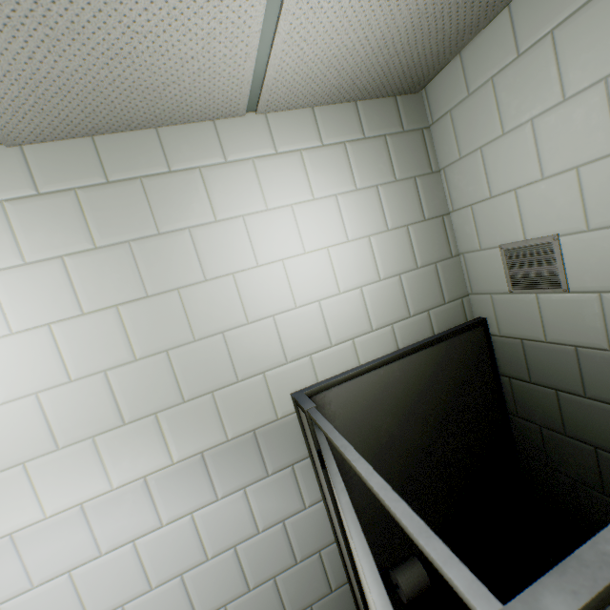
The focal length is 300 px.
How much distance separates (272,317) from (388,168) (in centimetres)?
103

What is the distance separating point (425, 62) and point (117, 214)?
1556 millimetres

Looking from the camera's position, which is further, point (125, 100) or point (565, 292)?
point (565, 292)

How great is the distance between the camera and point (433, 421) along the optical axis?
1665 mm

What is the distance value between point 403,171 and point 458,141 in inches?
11.7

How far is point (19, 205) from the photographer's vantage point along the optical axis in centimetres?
119

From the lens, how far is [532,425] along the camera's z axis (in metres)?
1.71

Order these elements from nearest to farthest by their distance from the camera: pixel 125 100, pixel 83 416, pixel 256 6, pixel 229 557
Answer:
pixel 256 6 → pixel 125 100 → pixel 83 416 → pixel 229 557

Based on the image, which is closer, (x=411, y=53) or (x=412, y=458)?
(x=411, y=53)

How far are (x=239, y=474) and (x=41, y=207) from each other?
4.69ft

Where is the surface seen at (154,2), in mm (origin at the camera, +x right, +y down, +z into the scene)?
(-389, -784, 790)

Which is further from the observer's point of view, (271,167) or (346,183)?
(346,183)

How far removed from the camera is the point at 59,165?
123 cm

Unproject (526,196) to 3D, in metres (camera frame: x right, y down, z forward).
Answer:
(0.99, -0.49, 1.37)

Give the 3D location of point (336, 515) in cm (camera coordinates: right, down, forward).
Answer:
(14, 90, 130)

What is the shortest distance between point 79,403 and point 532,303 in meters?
2.10

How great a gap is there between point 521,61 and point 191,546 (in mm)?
2525

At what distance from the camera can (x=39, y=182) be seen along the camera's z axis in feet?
3.96

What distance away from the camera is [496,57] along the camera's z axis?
1.31 metres

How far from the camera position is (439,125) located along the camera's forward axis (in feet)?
5.49

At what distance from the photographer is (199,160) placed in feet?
4.53

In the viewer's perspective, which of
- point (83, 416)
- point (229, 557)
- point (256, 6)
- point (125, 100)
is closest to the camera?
point (256, 6)

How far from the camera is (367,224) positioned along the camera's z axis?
1.63 meters
